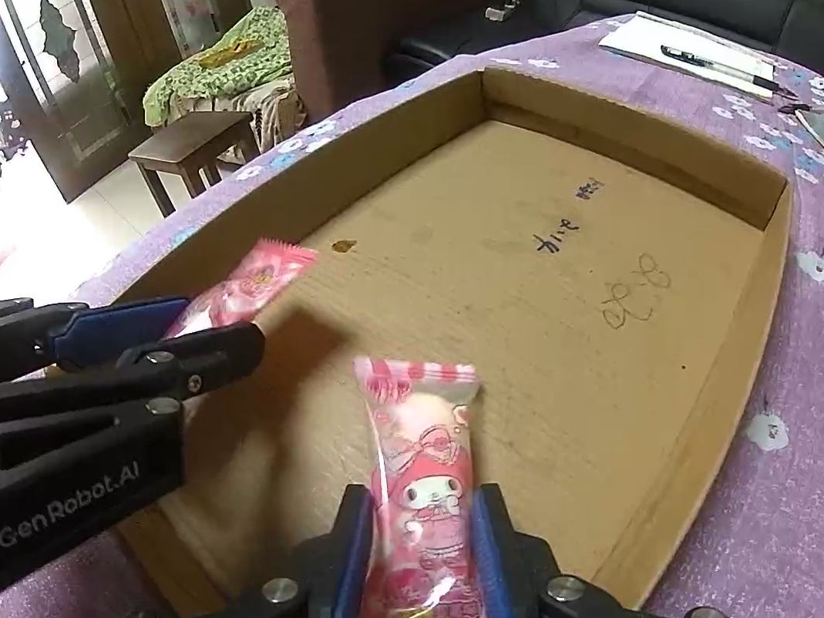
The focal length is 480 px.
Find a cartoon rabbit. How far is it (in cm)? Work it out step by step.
Location: (426, 510)
Opposite edges: (390, 498), (465, 498)
Apparent size = 465 - 390 = 75 px
True size ≈ 2.0 cm
Distance from the camera = focal length × true size / apparent size = 480 × 2.0 / 75 = 12.8 cm
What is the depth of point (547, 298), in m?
0.186
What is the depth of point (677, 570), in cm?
12.3
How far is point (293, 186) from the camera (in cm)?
21.3
